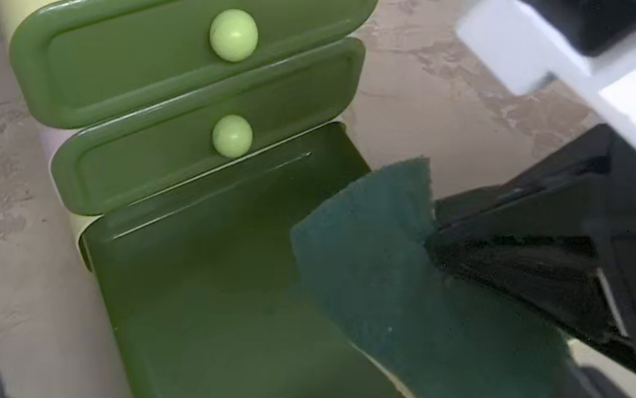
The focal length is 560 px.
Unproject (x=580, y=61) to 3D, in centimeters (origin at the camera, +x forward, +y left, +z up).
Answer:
(12.8, -6.0, 3.0)

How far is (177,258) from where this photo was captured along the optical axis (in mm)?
403

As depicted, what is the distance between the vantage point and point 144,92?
0.291 meters

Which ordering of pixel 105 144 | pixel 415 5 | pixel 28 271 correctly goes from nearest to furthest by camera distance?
pixel 105 144 → pixel 28 271 → pixel 415 5

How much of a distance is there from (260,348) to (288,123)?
13.6 cm

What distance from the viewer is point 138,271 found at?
394mm

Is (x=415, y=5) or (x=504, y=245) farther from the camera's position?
(x=415, y=5)

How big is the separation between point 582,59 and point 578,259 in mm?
78

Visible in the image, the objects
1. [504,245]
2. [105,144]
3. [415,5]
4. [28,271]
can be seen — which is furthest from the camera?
[415,5]

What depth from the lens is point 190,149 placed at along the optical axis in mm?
349

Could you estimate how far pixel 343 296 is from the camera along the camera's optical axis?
228 millimetres

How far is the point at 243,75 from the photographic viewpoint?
1.021ft

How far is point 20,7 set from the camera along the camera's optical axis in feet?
0.749

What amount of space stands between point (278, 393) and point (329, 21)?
8.44 inches

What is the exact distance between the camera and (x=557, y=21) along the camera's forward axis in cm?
12.8

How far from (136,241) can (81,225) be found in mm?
39

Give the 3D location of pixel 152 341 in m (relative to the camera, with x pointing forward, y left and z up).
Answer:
(0.371, 0.106, -0.080)

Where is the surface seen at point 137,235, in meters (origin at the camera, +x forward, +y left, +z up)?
(0.406, 0.131, -0.022)

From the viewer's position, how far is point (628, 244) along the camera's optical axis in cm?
16.1

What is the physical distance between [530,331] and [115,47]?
0.215 m

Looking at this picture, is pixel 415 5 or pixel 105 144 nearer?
pixel 105 144

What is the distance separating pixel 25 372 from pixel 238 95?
209 millimetres
